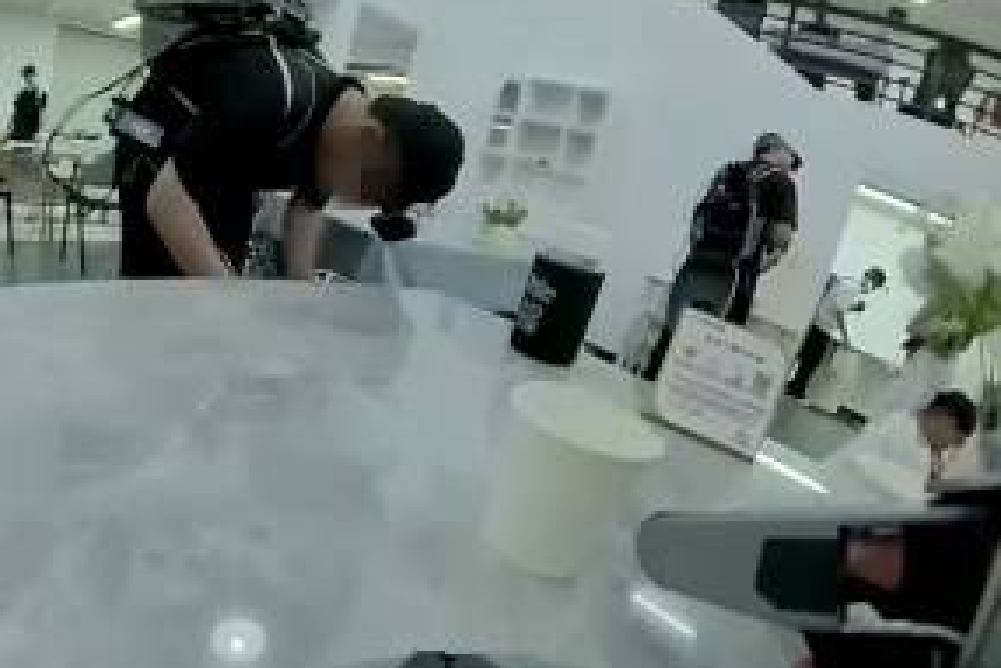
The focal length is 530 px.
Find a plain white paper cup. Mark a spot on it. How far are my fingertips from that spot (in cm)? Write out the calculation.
Where the fingertips would meet: pixel (482, 639), depth ≈ 11.0 cm
Plain white paper cup: pixel (572, 456), depth ≈ 20.7 cm
Ahead = object depth - fingertip depth = 20.7 - 11.0 = 9.7 cm
Right of the fingertips ≈ 4.2 cm
Down from the fingertips ≈ -2.9 cm
Total distance = √(ahead² + right² + down²) = √(9.7² + 4.2² + (-2.9)²) = 11.0 cm
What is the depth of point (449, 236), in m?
1.525
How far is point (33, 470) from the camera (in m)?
0.201
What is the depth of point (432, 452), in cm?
32.0
